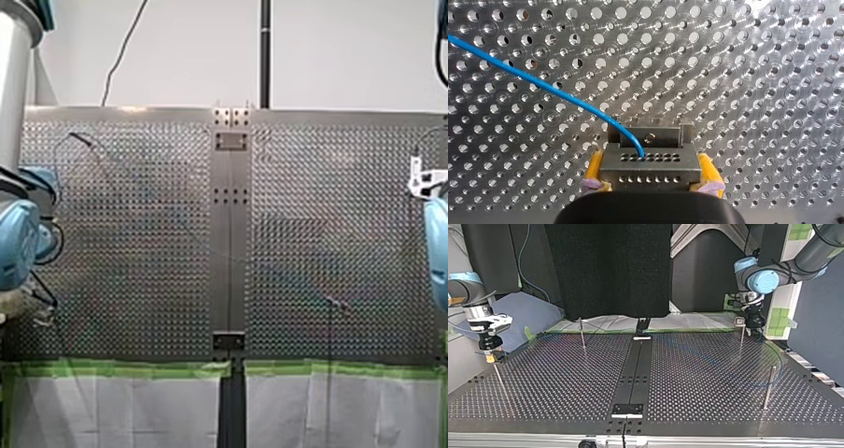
What depth would a depth sensor at the camera report for pixel (553,213)? Reply in plain English. -> Roughly 30.2 cm from the viewpoint.
Now find how far pixel (450,51) is from pixel (633,42). Reply in plain English. -> Estimated: 15.6 cm.
Find the distance between pixel (730,18) and the camera. Reply in plain English. -> Depth: 23.0 cm.
